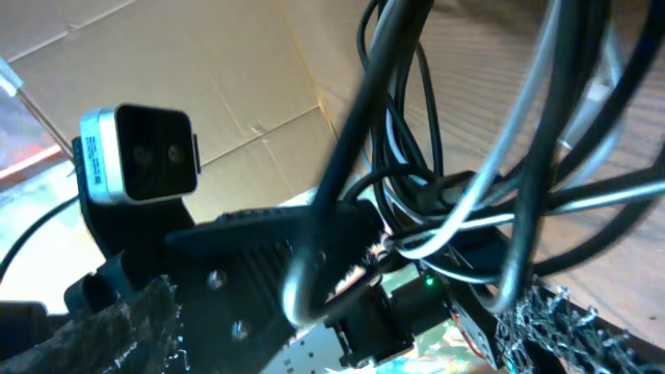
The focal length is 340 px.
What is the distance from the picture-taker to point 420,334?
409mm

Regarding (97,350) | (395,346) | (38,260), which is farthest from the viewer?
(38,260)

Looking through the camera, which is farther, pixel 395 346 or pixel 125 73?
pixel 125 73

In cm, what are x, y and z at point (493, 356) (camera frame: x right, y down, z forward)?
(16.3, 17.0, 33.2)

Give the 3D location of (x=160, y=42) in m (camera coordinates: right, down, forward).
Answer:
(-0.380, -0.323, 0.752)

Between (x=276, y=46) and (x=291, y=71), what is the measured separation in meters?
0.066

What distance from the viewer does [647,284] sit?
0.469ft

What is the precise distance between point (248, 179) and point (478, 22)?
807 mm

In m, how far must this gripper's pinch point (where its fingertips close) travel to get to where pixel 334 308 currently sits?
0.023

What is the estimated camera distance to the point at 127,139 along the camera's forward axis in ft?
0.446

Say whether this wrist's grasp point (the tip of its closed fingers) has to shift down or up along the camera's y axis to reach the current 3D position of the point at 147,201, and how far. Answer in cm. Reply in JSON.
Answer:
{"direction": "up", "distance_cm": 2.8}

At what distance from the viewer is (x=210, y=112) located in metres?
0.828

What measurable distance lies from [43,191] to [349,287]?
39.34 inches

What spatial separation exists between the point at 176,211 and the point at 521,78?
177 mm

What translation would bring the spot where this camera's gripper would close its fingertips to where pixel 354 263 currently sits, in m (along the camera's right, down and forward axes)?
(0.009, -0.007, 0.026)

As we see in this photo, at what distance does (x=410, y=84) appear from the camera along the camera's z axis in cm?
27.9

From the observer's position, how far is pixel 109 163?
134mm

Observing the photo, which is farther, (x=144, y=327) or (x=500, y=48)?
(x=500, y=48)

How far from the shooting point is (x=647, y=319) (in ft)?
0.504

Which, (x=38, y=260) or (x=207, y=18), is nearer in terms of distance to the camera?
(x=207, y=18)

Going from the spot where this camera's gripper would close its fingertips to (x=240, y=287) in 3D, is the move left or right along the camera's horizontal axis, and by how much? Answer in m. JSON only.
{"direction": "left", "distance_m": 0.033}

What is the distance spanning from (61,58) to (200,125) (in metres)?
0.311

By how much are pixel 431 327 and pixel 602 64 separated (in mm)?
365

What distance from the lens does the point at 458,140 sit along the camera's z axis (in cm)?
24.6

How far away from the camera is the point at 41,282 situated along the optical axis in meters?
0.905

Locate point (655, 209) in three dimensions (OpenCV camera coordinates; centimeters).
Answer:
(11.8, 0.9, 12.1)

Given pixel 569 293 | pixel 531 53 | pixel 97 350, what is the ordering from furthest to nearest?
pixel 569 293 → pixel 531 53 → pixel 97 350
